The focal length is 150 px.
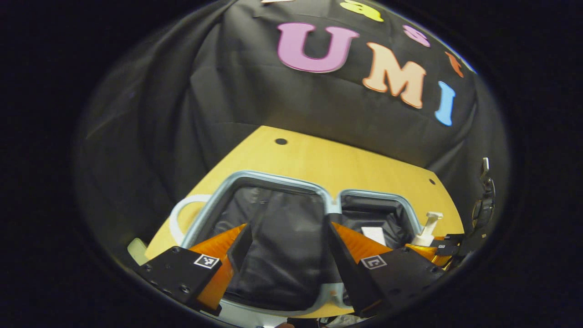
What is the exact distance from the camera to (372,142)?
625 millimetres

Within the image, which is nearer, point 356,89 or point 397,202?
point 397,202

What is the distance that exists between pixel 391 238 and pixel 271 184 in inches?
13.21

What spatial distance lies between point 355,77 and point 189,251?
2.228ft

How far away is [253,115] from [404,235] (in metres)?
0.775

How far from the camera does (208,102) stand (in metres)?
0.565

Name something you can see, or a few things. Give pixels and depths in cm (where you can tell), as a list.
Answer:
- white tube (373, 235): 26.7 cm
- pump bottle (426, 230)

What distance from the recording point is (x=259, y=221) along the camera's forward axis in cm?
25.0

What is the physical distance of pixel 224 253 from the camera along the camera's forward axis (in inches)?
3.16

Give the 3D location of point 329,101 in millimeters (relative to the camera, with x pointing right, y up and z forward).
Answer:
(163, 309, 537)

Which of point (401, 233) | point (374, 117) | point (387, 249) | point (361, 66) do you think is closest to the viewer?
point (387, 249)

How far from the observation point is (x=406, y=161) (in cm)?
64.4

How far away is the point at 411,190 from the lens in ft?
1.442

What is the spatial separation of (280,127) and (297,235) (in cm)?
56.9

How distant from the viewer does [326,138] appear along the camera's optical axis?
667 mm

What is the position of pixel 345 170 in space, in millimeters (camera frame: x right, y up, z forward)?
(194, -12, 493)

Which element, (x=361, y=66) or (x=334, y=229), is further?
(x=361, y=66)

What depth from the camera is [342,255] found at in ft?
0.285
